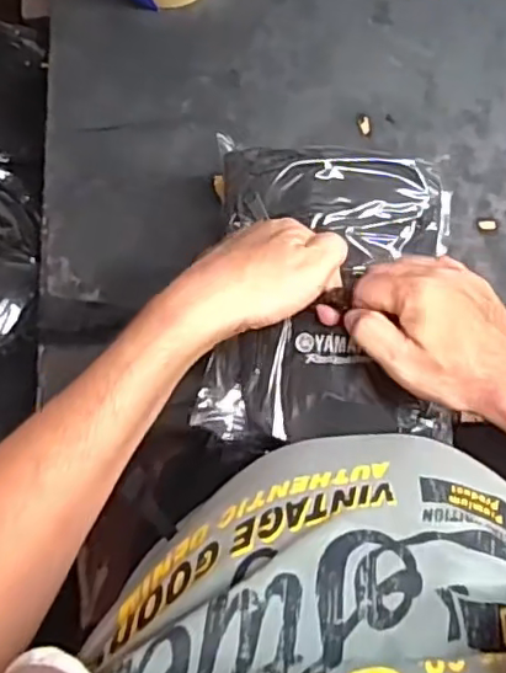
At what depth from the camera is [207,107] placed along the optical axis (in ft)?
2.140

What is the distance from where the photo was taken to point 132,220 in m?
0.666

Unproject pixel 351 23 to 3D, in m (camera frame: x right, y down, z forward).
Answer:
(0.096, -0.310, 0.635)

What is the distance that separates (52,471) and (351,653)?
0.587 ft

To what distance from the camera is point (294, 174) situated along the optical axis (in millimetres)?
526

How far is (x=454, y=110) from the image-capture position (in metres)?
0.628

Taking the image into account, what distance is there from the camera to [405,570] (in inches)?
12.19

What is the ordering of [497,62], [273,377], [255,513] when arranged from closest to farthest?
1. [255,513]
2. [273,377]
3. [497,62]

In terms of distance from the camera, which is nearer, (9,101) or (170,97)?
(170,97)

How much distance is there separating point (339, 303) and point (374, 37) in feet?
1.001

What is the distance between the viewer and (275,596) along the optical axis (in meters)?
0.310

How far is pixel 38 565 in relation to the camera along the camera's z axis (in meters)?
0.393

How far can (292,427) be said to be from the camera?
51.9 cm

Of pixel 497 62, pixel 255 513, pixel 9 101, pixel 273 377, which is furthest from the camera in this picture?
pixel 9 101

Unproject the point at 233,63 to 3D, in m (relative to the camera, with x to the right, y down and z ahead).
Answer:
(-0.021, -0.271, 0.653)

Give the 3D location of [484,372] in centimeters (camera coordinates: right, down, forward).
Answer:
(14.5, 2.1, 42.9)

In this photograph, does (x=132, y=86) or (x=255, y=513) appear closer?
(x=255, y=513)

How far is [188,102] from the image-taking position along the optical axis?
0.653 metres

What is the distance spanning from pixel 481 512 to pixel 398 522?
0.053 m

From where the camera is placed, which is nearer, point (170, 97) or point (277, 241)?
point (277, 241)

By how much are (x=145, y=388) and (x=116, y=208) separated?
303mm

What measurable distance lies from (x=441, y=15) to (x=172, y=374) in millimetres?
448

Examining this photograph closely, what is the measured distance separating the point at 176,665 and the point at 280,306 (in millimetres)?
204
